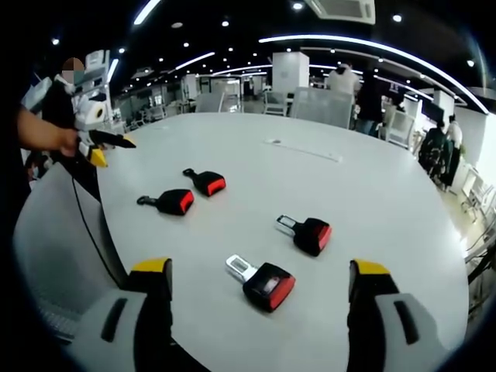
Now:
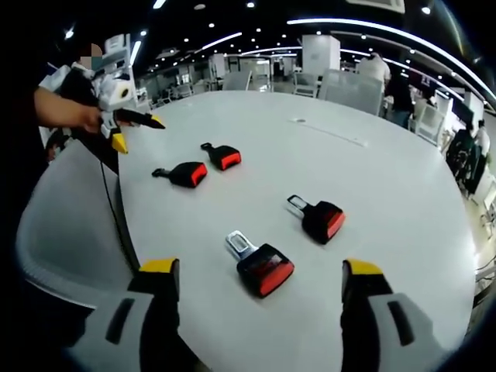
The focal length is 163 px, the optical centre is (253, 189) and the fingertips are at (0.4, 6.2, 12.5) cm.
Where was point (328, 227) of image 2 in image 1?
[319, 240]
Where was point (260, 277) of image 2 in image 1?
[266, 293]
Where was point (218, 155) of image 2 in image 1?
[203, 181]
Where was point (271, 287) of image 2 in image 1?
[277, 301]
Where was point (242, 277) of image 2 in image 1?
[248, 296]
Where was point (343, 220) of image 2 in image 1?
[330, 233]
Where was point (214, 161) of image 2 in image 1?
[199, 187]
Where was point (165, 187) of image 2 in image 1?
[153, 215]
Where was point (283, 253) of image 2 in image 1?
[283, 268]
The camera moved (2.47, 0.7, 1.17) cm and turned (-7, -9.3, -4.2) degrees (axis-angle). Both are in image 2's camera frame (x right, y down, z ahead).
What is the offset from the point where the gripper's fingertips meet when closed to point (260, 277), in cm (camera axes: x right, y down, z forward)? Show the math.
Match in image 1: (266, 293)
Lens distortion: large, but it mostly cancels out here
Without the rotation = (266, 293) rotated by (7, 9.3, 4.2) degrees = (285, 270)
Disparity in x = 285 − 260 = 25 px
Pixels from centre = 285 − 253 = 32 px
Depth = (focal length × move right − pixels from centre × move ahead) / disparity = (163 × 2.47 − 32 × 1.17) / 25 = (402.61 − 37.44) / 25 = 365.17 / 25 = 14.6 cm
Right of the camera ≈ 0.7 cm
Down from the camera ≈ 8.8 cm
From the fingertips = (right, down, depth) − fingertips = (0.7, 8.8, 14.6) − (0.4, 6.2, 12.5) = (0.3, 2.6, 2.1) cm
If I closed now, would that point be between the fingertips? no
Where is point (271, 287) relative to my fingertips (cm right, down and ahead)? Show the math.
Match in image 1: (277, 301)
Lens distortion: large, but it mostly cancels out here
Without the rotation = (277, 301) rotated by (7, 9.3, 4.2) degrees = (295, 279)
Disparity in x = 295 − 271 = 24 px
Pixels from centre = 295 − 253 = 42 px
Depth = (focal length × move right − pixels from centre × move ahead) / disparity = (163 × 2.47 − 42 × 1.17) / 24 = (402.61 − 49.14) / 24 = 353.47 / 24 = 14.7 cm
Right of the camera ≈ 1.9 cm
Down from the camera ≈ 10.2 cm
From the fingertips = (right, down, depth) − fingertips = (1.9, 10.2, 14.7) − (0.4, 6.2, 12.5) = (1.5, 4.0, 2.2) cm
If I closed now, would that point be between the fingertips? no
